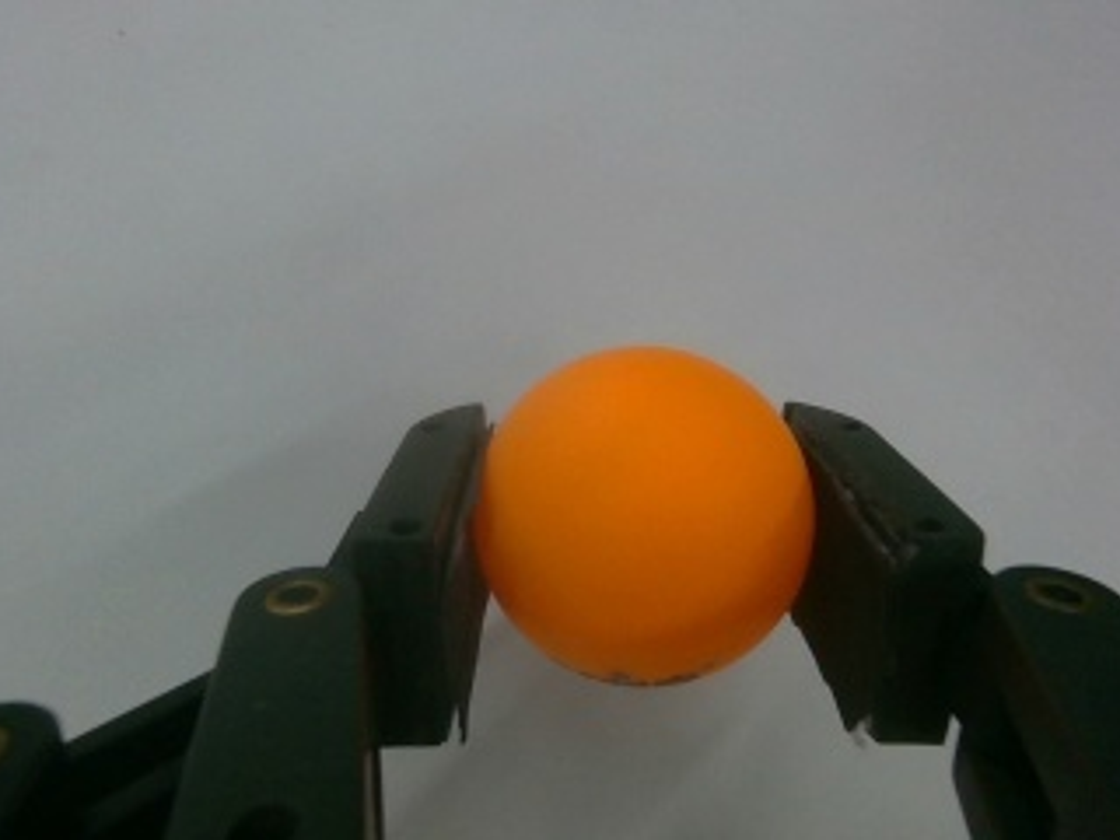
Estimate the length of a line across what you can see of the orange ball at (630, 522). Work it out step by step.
Actual size ≈ 3.3 cm
Edges: (495, 590), (793, 441)
Size in the image = sqrt((793 - 495)^2 + (590 - 441)^2) = 333 px
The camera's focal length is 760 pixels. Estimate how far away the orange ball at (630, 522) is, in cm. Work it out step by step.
Depth = focal length * actual size / size in the image = 760 * 3.3 / 333 = 7.5 cm
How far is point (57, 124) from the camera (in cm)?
17.9
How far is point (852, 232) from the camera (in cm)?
20.4
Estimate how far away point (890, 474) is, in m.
0.072
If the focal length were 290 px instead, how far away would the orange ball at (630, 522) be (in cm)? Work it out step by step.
Depth = focal length * actual size / size in the image = 290 * 3.3 / 333 = 2.9 cm
